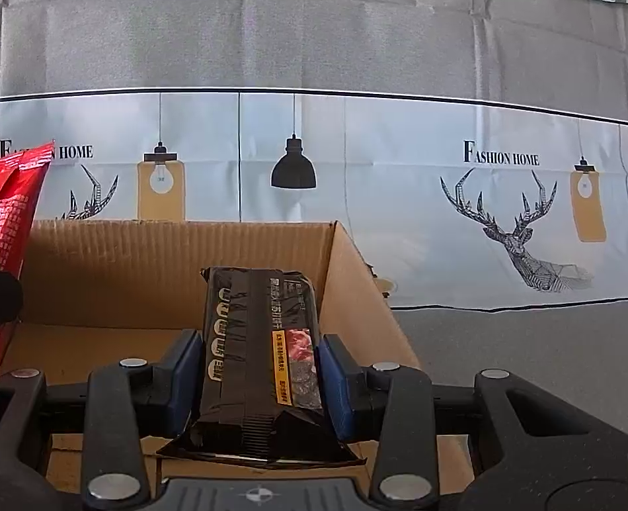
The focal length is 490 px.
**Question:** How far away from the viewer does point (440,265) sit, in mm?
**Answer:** Roughly 604 mm.

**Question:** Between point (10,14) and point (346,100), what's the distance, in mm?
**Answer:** approx 461 mm

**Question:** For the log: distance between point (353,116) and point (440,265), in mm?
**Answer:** Roughly 220 mm.

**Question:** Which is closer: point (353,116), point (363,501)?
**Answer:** Point (363,501) is the nearer one.

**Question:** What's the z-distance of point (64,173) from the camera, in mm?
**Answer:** Point (64,173) sits about 572 mm away.

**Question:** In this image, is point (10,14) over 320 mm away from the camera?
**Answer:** yes

